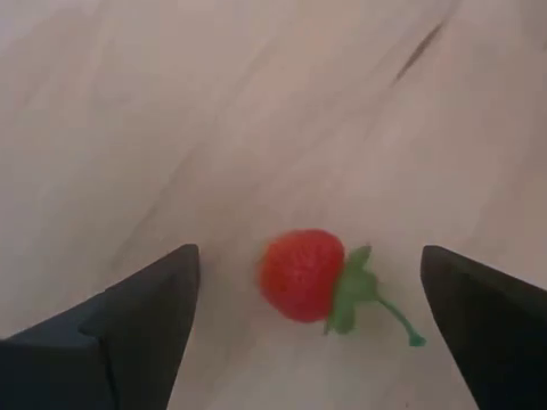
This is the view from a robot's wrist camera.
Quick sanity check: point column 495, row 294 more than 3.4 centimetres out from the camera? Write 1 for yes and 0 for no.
1
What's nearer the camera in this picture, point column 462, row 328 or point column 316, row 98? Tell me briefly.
Pretty sure it's point column 462, row 328.
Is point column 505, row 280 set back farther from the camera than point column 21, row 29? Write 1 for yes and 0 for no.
0
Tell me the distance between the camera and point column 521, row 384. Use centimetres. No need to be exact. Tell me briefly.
That's 7 centimetres.
